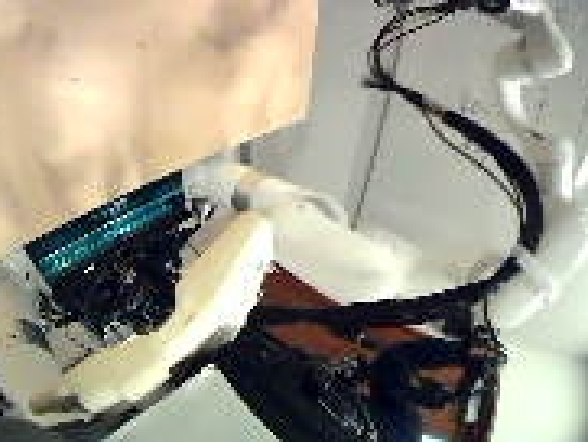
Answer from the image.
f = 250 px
The distance from the camera to the spot at (173, 79) is 30.9 centimeters.
From the lens, the spot at (300, 196) is about 41.9 centimeters away.
The estimated depth of the spot at (154, 50) from the camera is 25.6 centimeters.
The spot at (371, 258) is at a depth of 32.1 centimeters.
Looking through the camera, the spot at (443, 164) is about 96.1 centimeters away.
The distance between the lens and the spot at (319, 219) is 35.5 centimeters.
The depth of the spot at (401, 125) is 97.5 centimeters.
